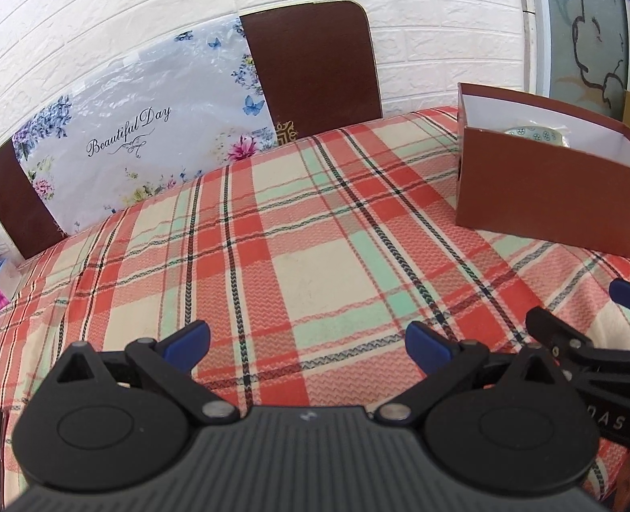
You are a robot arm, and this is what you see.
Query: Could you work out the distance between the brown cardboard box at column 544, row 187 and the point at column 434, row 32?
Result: 18.1in
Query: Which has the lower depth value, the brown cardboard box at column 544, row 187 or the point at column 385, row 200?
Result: the brown cardboard box at column 544, row 187
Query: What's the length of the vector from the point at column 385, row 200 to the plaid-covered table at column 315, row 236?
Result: 3.7in
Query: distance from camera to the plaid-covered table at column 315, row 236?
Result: 12.3in
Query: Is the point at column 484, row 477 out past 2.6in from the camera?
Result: no
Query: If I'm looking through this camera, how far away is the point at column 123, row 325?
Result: 10.5in
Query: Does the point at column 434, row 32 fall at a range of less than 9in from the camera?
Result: no
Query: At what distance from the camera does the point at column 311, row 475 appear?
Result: 1.7in
